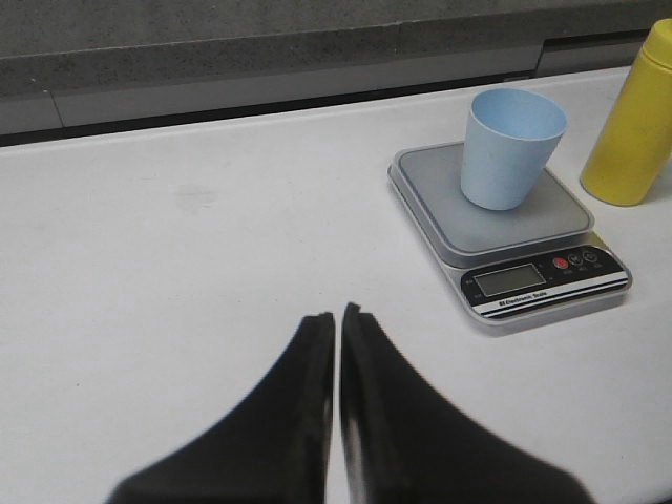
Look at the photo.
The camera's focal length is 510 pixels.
Prompt: To make the yellow bottle located at [631, 151] bump the cup by a sideways shove, should the shove go leftward or rightward, as the camera sees it?
Response: Leftward.

Prompt: If a robot told to pick up whichever of the yellow bottle located at [631, 151] or the cup is on the right grabbed the wrong one, which did it grab?
Response: The cup.

